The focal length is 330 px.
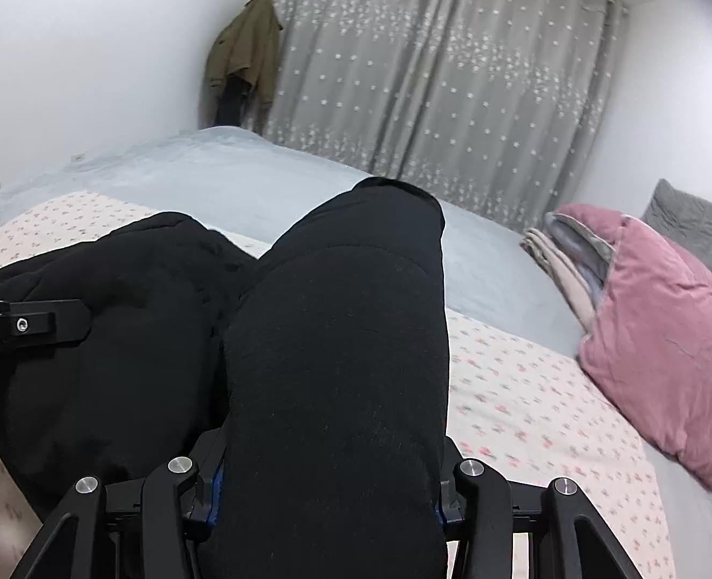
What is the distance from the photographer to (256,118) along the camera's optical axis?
2.05 metres

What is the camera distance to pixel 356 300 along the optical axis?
0.325ft

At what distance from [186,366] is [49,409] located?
6.7cm

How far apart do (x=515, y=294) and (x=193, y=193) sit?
28.02 inches

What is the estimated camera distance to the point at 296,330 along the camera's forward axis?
0.09 meters

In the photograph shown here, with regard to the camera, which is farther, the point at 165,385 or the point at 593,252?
the point at 593,252

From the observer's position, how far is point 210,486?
0.196ft

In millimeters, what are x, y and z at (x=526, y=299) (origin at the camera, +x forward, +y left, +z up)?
(667, -376, -16)

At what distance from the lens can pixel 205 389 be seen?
4.61 inches

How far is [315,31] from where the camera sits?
5.632ft

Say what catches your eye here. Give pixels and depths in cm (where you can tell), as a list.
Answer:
- hanging olive jacket (241, 55): 154.3 cm
- floral sheet (532, 411): 35.7 cm
- pink pillow (667, 336)
- pale blue cover (241, 179): 75.9 cm

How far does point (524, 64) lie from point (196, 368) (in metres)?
2.44

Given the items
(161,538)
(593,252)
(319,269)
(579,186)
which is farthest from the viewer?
(579,186)

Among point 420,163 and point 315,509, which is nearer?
point 315,509

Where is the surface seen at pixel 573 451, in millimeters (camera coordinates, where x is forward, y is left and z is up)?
(314, -276, -191)

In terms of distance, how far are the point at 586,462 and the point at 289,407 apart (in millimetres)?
424

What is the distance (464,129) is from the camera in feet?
6.28

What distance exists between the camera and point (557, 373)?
0.45m
